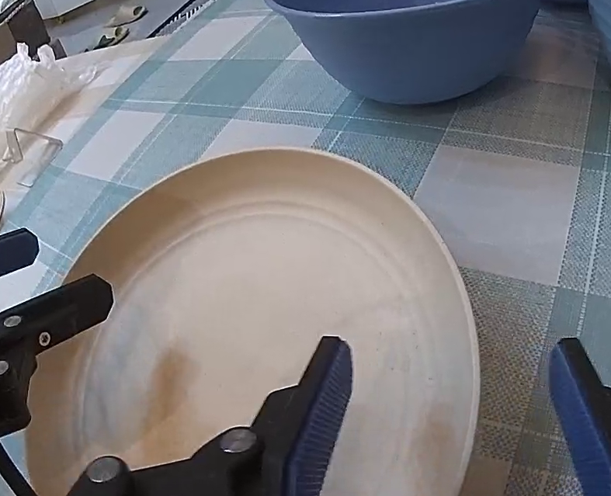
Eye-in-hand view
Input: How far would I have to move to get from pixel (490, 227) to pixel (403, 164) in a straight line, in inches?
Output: 2.5
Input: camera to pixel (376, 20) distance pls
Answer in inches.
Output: 7.7
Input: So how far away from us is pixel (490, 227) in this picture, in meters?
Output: 0.211
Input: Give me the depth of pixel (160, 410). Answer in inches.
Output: 8.0
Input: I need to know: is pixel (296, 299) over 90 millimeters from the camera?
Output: Yes
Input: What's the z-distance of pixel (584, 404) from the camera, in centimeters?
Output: 7.9
